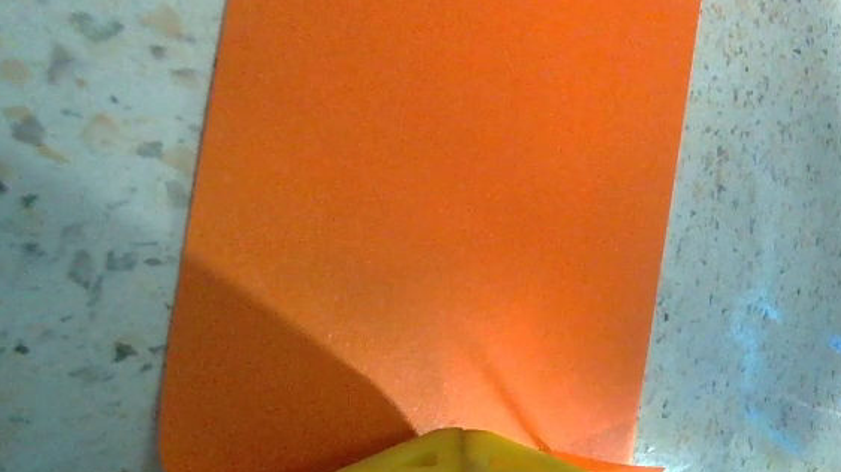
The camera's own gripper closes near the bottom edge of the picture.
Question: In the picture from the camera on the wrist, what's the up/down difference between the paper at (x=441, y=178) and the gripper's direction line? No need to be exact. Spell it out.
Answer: Up: four centimetres

